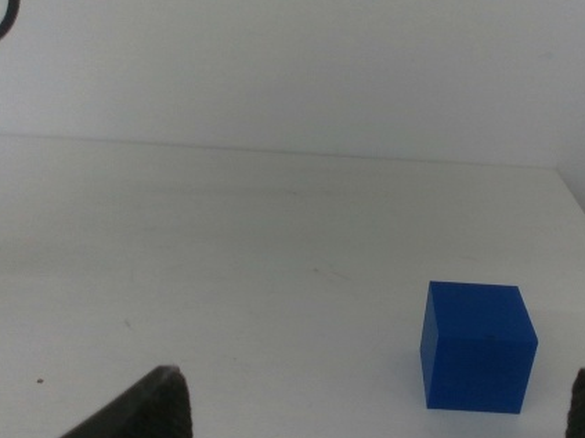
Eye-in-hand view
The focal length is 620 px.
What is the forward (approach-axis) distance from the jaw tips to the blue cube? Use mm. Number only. 178
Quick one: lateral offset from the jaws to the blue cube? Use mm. right by 56
